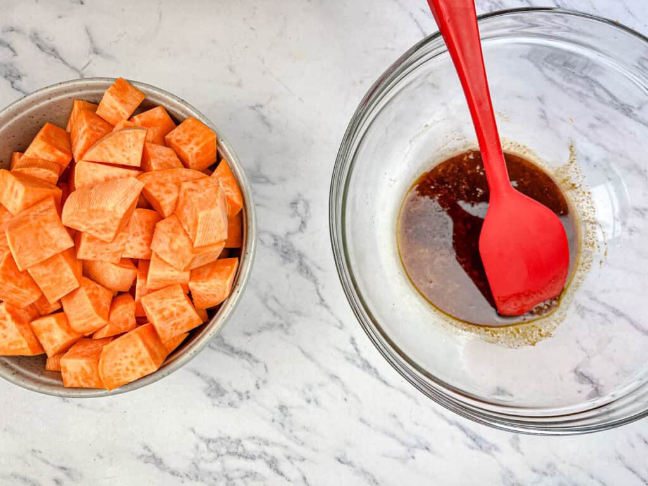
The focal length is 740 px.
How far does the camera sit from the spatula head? Relative to the camera, the spatula head sits at a depth of 446 millimeters.
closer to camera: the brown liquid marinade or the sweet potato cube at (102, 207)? Of the sweet potato cube at (102, 207) and the brown liquid marinade, the one nearer the lens is the sweet potato cube.
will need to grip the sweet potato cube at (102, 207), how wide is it Width-wise, the sweet potato cube at (102, 207) comes in at 30 millimeters.
